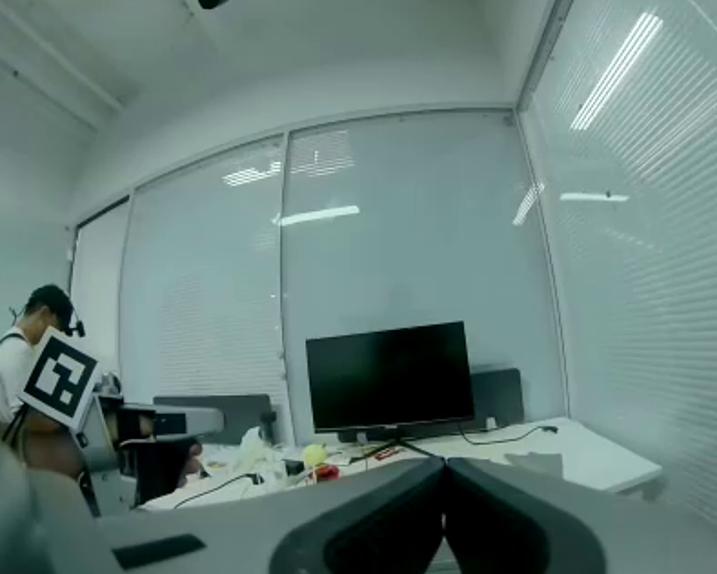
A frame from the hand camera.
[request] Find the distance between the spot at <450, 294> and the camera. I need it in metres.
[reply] about 1.127 metres
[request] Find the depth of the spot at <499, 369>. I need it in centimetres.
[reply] about 100.5 centimetres
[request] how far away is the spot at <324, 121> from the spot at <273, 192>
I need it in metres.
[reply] about 0.476 metres
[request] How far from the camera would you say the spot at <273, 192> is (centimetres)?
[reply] about 148.0 centimetres
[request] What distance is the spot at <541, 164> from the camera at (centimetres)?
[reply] about 104.1 centimetres
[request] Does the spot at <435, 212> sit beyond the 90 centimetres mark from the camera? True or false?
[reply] true
